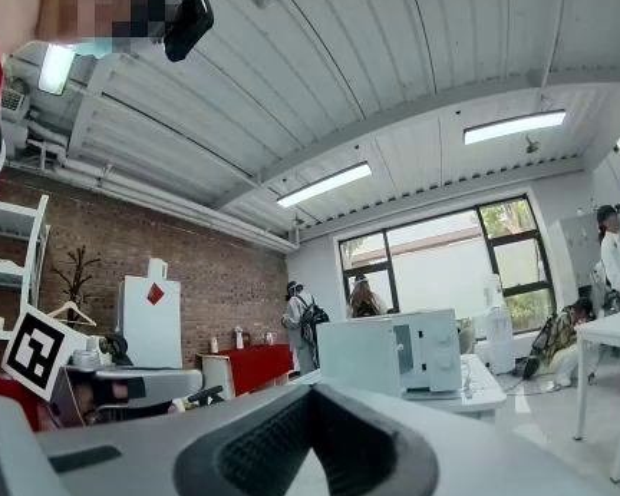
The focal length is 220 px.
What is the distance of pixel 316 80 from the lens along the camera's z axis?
5.328 feet

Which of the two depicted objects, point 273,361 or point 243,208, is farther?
point 243,208

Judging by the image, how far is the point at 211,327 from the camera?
2.62 metres

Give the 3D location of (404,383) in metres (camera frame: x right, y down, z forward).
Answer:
(0.304, 0.427, 0.577)

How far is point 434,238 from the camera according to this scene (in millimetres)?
3399

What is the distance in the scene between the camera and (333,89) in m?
1.71

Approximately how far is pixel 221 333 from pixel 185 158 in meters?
2.26

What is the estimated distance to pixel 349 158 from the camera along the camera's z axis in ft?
8.41

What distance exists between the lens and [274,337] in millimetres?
3363

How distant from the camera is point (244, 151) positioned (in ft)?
7.55

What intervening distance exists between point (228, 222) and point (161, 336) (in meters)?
1.83

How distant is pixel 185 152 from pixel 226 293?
6.291 ft

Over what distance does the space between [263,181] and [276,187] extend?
445 mm

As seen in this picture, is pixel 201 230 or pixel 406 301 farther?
pixel 406 301

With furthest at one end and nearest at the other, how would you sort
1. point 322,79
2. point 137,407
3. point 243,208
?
1. point 243,208
2. point 322,79
3. point 137,407

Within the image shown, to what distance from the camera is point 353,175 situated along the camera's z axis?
2.28 m

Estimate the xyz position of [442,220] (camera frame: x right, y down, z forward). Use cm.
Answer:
(226.3, -52.7, 339.9)

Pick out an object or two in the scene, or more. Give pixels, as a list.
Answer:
- microwave (402, 353)
